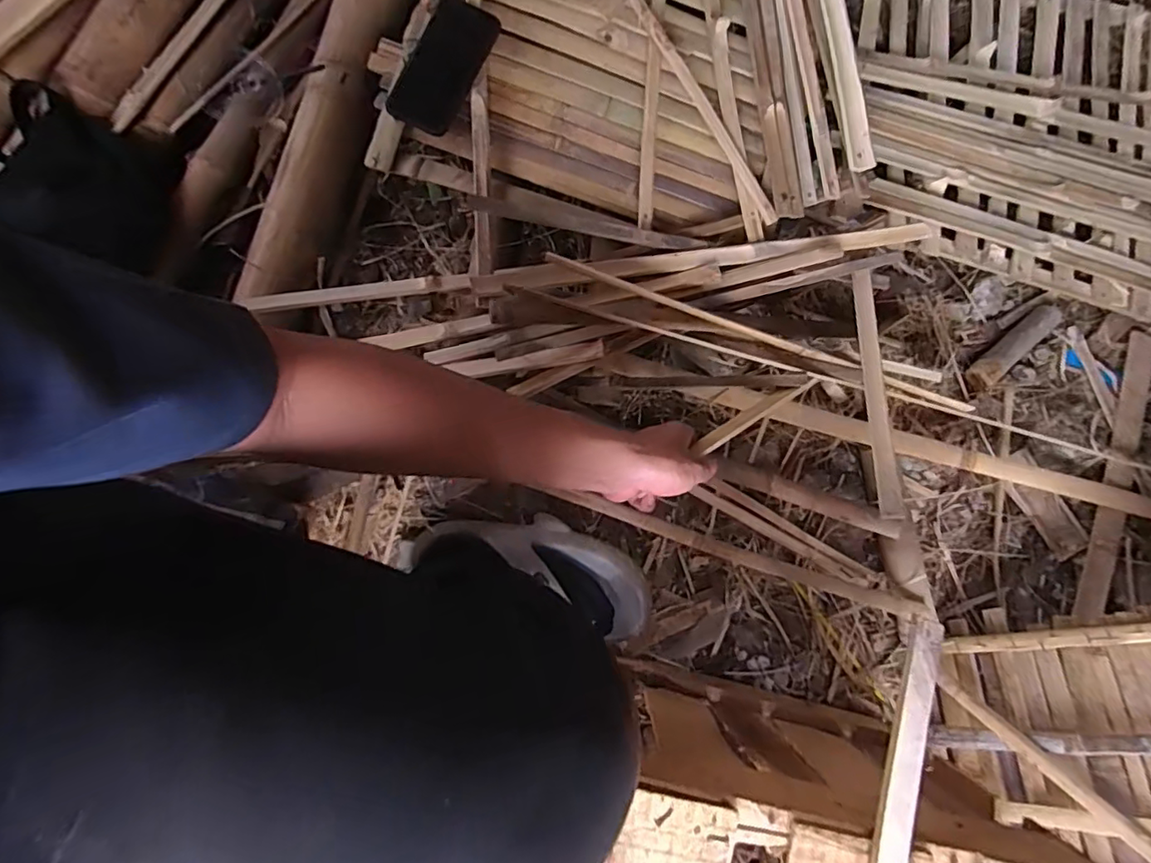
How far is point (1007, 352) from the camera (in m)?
0.767
